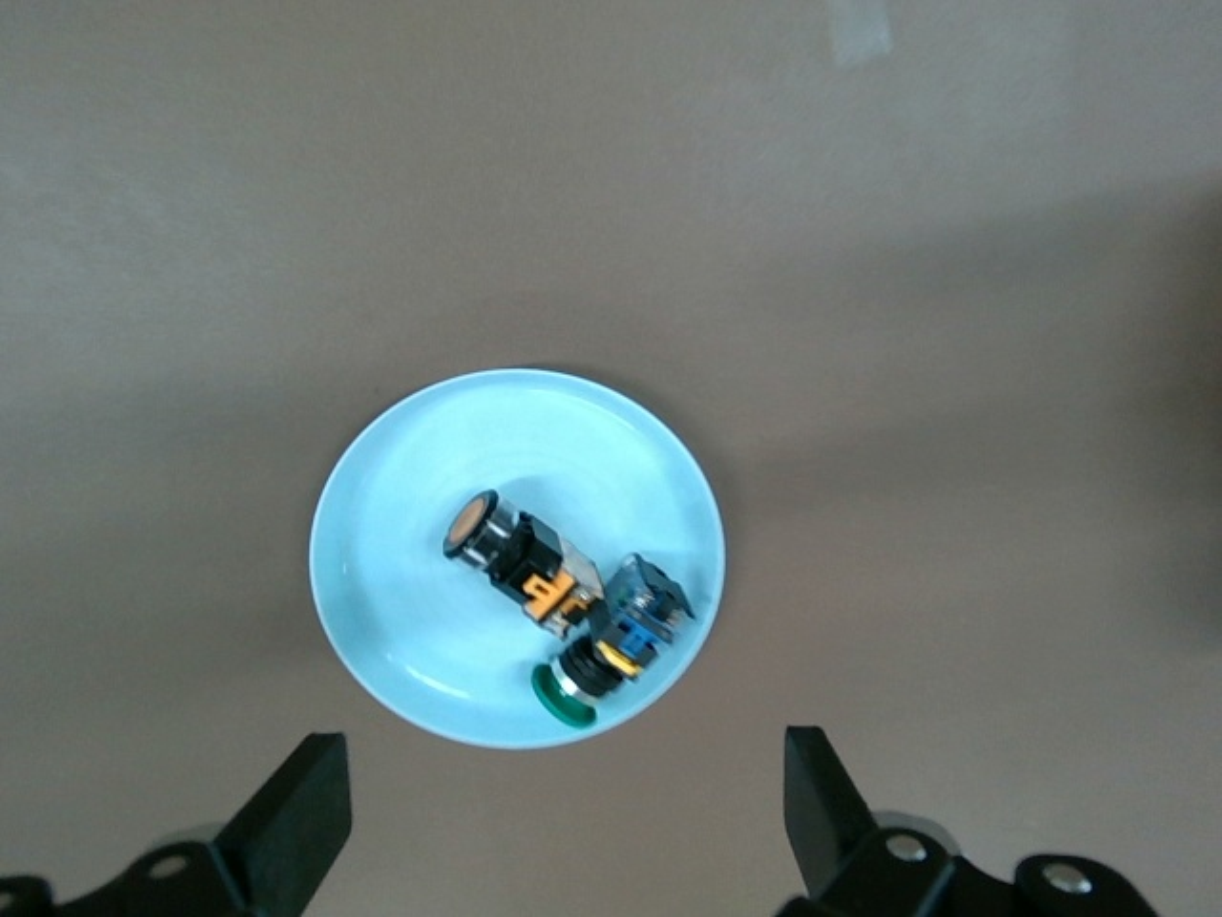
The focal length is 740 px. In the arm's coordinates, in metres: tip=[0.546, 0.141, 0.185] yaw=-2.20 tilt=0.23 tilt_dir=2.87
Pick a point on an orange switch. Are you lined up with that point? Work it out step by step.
Orange switch: at (501, 547)
Where the gripper would land: (561, 483)
Gap right in the image: about -0.026 m
Gap up in the image: about -0.014 m
Image right, in the arm's axes = (cos(yaw), sin(yaw)) = (cos(-2.20), sin(-2.20)) = (-0.589, -0.808)
Image up, in the arm's axes = (-sin(yaw), cos(yaw)) = (0.808, -0.589)
Move = gap right * image right + gap up * image up = -0.026 * (-0.589, -0.808) + (-0.014) * (0.808, -0.589) = (0.004, 0.029) m
Target = tip + move = (0.546, 0.141) + (0.004, 0.029) = (0.550, 0.170) m
Distance to move = sqrt(0.004^2 + 0.029^2) = 0.029 m
Lined up (within 0.02 m)? 0.029 >= 0.02, so no
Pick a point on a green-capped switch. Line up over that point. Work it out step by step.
Green-capped switch: at (608, 660)
Where the gripper would land: (561, 483)
Gap right in the image: about 0.018 m
Gap up in the image: about -0.070 m
Image right, in the arm's axes = (cos(yaw), sin(yaw)) = (cos(-2.20), sin(-2.20)) = (-0.589, -0.808)
Image up, in the arm's axes = (-sin(yaw), cos(yaw)) = (0.808, -0.589)
Move = gap right * image right + gap up * image up = 0.018 * (-0.589, -0.808) + (-0.070) * (0.808, -0.589) = (-0.067, 0.027) m
Target = tip + move = (0.546, 0.141) + (-0.067, 0.027) = (0.479, 0.168) m
Distance to move = sqrt((-0.067)^2 + 0.027^2) = 0.072 m
Lined up before moving (within 0.02 m)? 0.072 >= 0.02, so no
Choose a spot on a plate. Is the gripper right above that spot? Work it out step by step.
Plate: at (392, 574)
Where the gripper would land: (561, 483)
Gap right in the image: about -0.080 m
Gap up in the image: about -0.041 m
Image right, in the arm's axes = (cos(yaw), sin(yaw)) = (cos(-2.20), sin(-2.20)) = (-0.589, -0.808)
Image up, in the arm's axes = (-sin(yaw), cos(yaw)) = (0.808, -0.589)
Move = gap right * image right + gap up * image up = -0.080 * (-0.589, -0.808) + (-0.041) * (0.808, -0.589) = (0.014, 0.089) m
Target = tip + move = (0.546, 0.141) + (0.014, 0.089) = (0.560, 0.230) m
Distance to move = sqrt(0.014^2 + 0.089^2) = 0.090 m
Lined up (within 0.02 m)? 0.090 >= 0.02, so no
